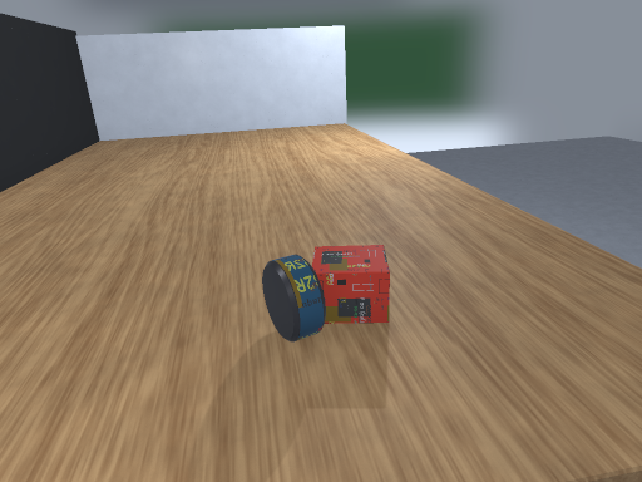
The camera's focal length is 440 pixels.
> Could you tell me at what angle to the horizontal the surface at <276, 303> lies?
90 deg
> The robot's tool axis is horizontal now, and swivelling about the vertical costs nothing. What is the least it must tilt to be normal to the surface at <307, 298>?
25 deg
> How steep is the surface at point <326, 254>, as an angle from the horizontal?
0 deg
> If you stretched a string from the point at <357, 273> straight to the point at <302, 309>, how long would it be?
7.8 centimetres
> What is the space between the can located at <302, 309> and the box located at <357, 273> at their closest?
0.7 centimetres
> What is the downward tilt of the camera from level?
22 deg
